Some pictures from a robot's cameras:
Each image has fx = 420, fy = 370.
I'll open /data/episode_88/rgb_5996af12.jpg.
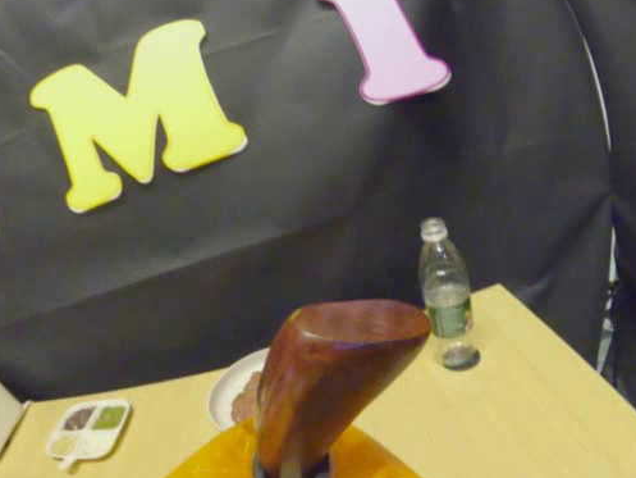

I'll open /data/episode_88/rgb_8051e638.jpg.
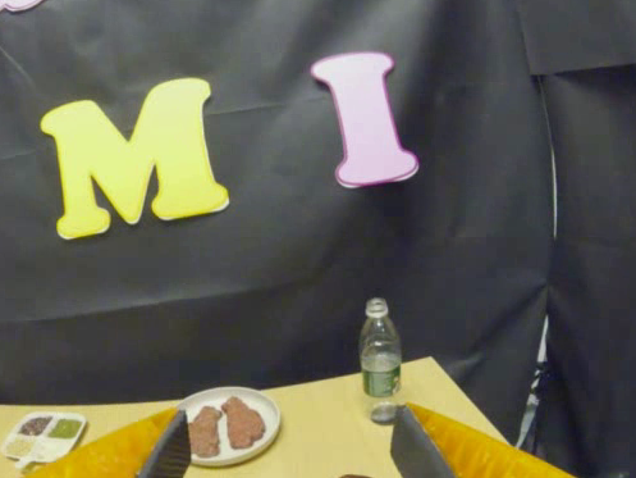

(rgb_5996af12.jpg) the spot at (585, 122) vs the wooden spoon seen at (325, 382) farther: spot at (585, 122)
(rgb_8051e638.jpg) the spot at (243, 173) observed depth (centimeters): 77.0
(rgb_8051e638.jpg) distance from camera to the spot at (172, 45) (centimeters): 72.1
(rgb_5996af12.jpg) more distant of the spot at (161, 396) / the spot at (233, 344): spot at (233, 344)
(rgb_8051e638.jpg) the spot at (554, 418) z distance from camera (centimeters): 91.1
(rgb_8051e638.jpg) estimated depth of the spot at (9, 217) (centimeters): 66.2
